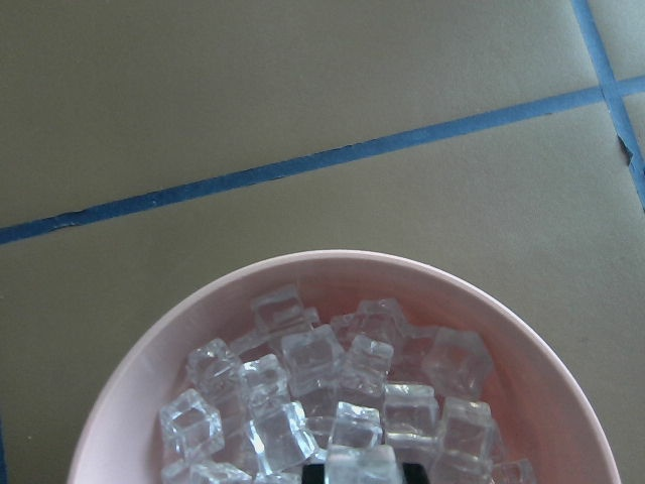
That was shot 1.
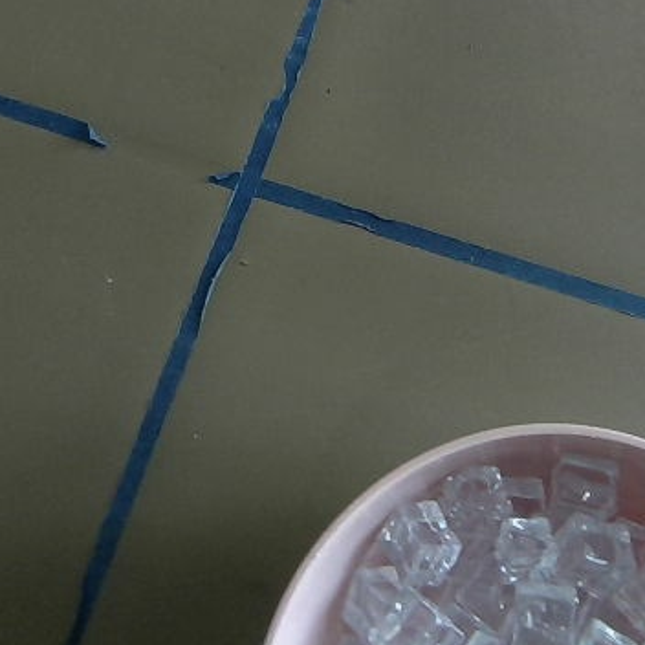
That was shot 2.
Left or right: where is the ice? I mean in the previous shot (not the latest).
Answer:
right
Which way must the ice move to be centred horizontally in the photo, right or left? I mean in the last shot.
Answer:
left
